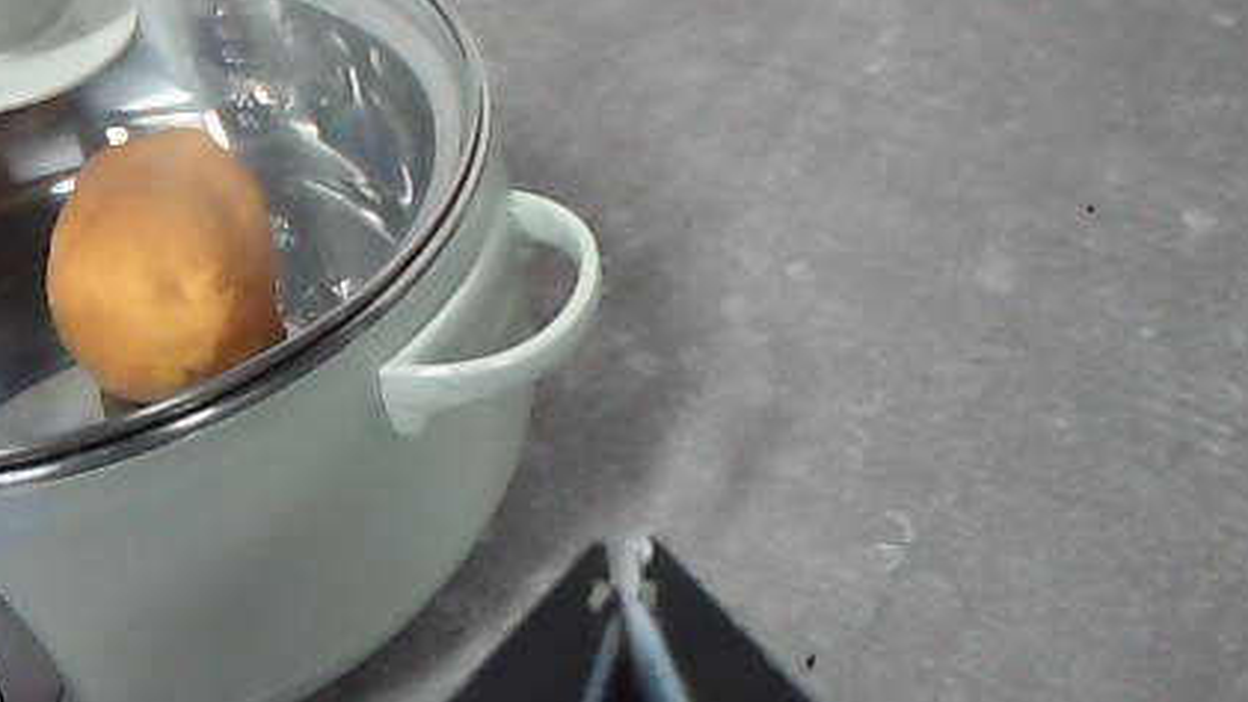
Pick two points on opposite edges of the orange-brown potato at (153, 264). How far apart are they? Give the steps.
Real span ~ 6.2 cm
Opposite edges: (48, 300), (267, 227)
Span in pixels = sqrt((267 - 48)**2 + (300 - 227)**2) = 231 px
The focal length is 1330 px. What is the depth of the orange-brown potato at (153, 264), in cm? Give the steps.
Depth = focal length * real span / span in pixels = 1330 * 6.2 / 231 = 35.7 cm
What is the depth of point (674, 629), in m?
0.108
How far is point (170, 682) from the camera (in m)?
0.326
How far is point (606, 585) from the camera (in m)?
0.118
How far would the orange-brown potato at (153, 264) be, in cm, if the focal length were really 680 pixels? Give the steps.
Depth = focal length * real span / span in pixels = 680 * 6.2 / 231 = 18.3 cm
